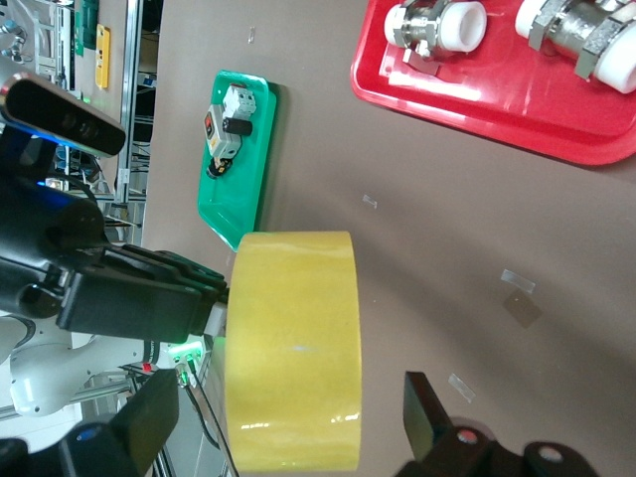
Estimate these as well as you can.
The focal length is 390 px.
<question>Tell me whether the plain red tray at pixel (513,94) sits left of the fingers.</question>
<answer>No.</answer>
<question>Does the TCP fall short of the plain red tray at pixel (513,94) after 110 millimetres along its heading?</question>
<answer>Yes.</answer>
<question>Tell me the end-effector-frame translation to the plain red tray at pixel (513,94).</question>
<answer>190 millimetres to the right, 170 millimetres up, 206 millimetres forward.</answer>
